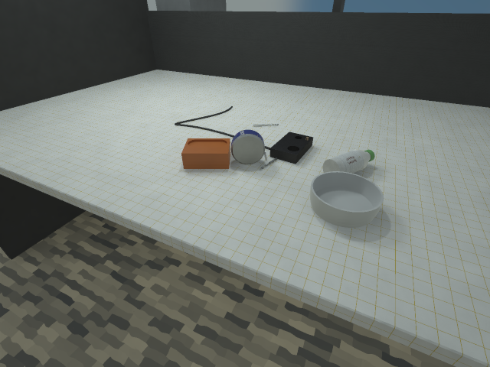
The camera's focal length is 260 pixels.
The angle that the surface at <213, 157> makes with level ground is 90°.
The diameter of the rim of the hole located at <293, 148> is 3.2 cm.
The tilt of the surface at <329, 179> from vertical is 5°.
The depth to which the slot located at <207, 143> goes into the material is 0.7 cm.
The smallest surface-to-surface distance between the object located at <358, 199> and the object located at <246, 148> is 15.7 cm.
